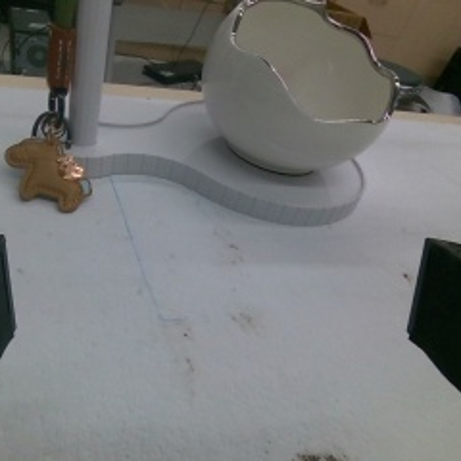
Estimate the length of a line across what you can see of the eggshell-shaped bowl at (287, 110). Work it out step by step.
Actual span ≈ 12.2 cm
Edges: (222, 26), (362, 149)
Span in pixels = sqrt((362 - 222)^2 + (149 - 26)^2) = 186 px
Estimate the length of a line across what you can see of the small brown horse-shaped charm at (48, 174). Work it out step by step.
Actual span ≈ 3.8 cm
Edges: (20, 189), (75, 161)
Span in pixels = sqrt((75 - 20)^2 + (189 - 161)^2) = 62 px
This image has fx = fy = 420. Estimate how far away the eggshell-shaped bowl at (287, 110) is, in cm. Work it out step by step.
Depth = focal length * actual span / span in pixels = 420 * 12.2 / 186 = 27.5 cm
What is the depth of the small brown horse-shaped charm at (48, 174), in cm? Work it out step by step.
Depth = focal length * actual span / span in pixels = 420 * 3.8 / 62 = 25.7 cm
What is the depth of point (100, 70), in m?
0.257
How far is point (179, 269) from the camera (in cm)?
22.7
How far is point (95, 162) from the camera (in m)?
0.274
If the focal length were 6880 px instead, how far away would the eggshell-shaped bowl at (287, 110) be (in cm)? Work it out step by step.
Depth = focal length * actual span / span in pixels = 6880 * 12.2 / 186 = 451.3 cm
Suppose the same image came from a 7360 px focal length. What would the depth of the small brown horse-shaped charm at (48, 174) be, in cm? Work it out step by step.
Depth = focal length * actual span / span in pixels = 7360 * 3.8 / 62 = 451.1 cm
